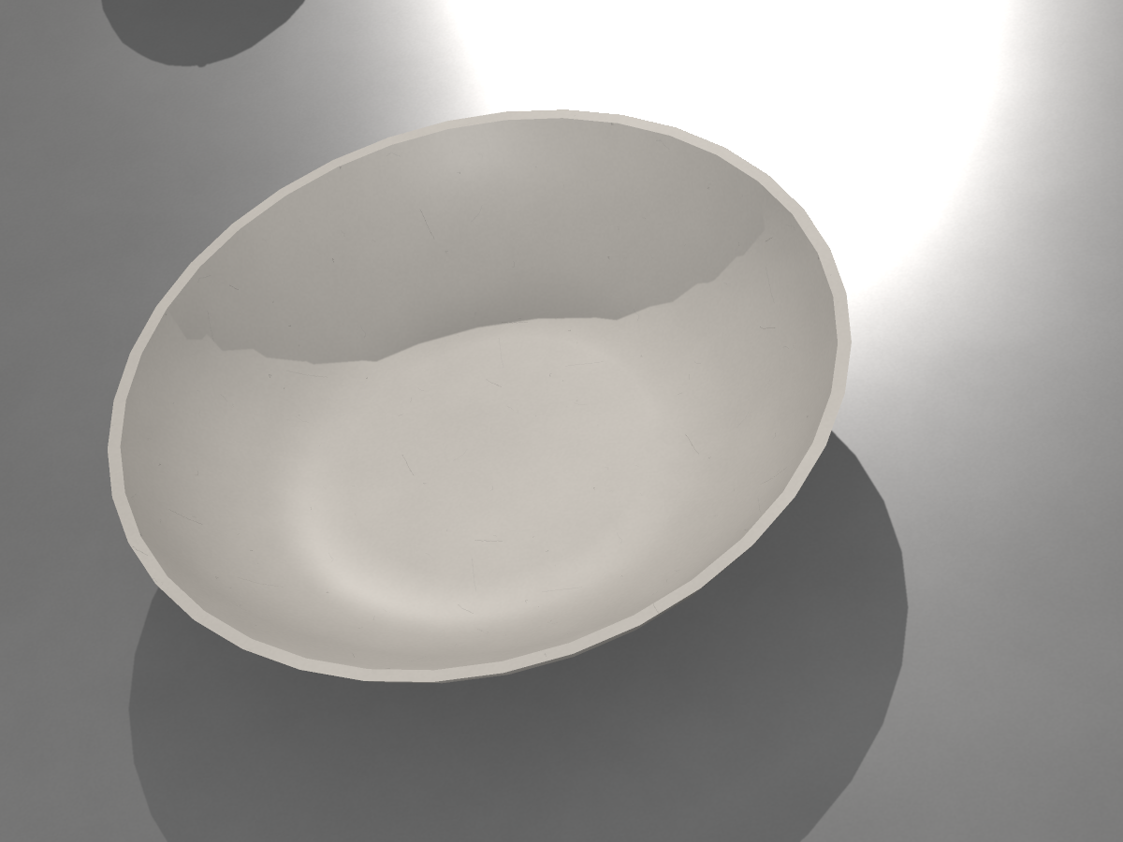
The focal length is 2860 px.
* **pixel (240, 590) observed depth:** 0.629 m
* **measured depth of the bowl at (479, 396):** 0.671 m
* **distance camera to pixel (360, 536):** 0.650 m
